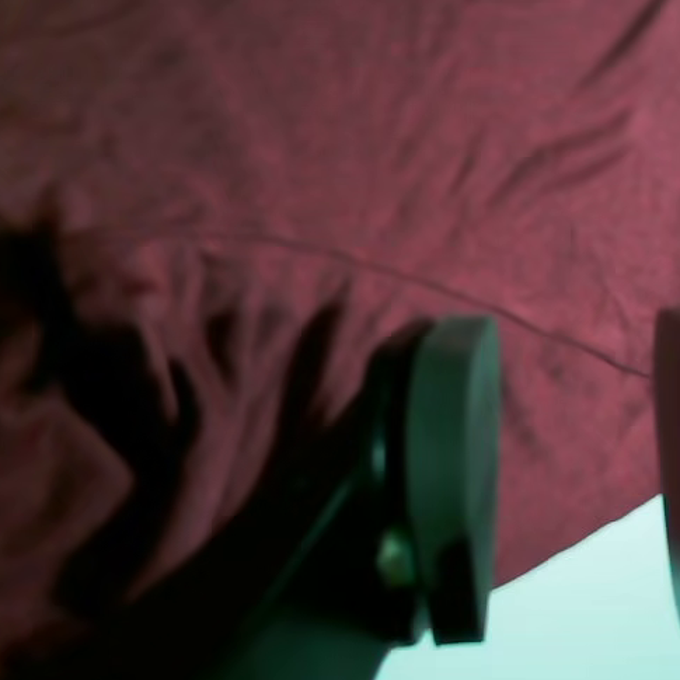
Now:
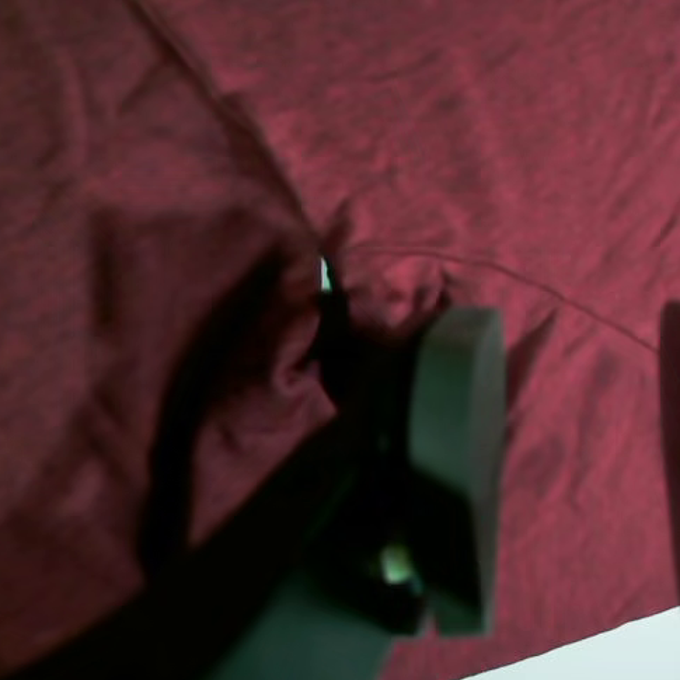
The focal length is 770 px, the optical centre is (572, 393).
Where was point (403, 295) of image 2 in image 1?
[151, 285]
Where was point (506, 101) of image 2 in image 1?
[243, 46]
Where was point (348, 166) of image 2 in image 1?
[46, 142]
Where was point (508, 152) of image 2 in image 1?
[257, 105]
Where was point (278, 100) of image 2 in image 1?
out of view
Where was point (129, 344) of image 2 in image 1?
out of view
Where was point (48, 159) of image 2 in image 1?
out of view
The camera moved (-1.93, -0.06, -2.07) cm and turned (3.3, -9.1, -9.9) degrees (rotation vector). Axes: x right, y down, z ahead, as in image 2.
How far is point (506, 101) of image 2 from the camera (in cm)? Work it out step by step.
In image 1: (243, 46)
Lens distortion: small
With the camera's turn undone = (243, 46) rotated by (-3.3, 9.1, 9.9) degrees = (440, 75)
Parallax in x = 440 - 506 = -66 px
Pixels from centre = 440 - 572 = -132 px
Depth = (focal length * move right - pixels from centre * move ahead) / parallax = (770 * (-1.93) - (-132) * (-2.07)) / (-66) = (-1486.1 - 273.24) / (-66) = -1759.34 / (-66) = 26.7 cm
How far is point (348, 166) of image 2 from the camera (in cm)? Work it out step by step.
In image 1: (46, 142)
Lens distortion: small
With the camera's turn undone = (46, 142) rotated by (-3.3, 9.1, 9.9) degrees = (257, 141)
Parallax in x = 257 - 348 = -91 px
Pixels from centre = 257 - 572 = -315 px
Depth = (focal length * move right - pixels from centre * move ahead) / parallax = (770 * (-1.93) - (-315) * (-2.07)) / (-91) = (-1486.1 - 652.05) / (-91) = -2138.15 / (-91) = 23.5 cm
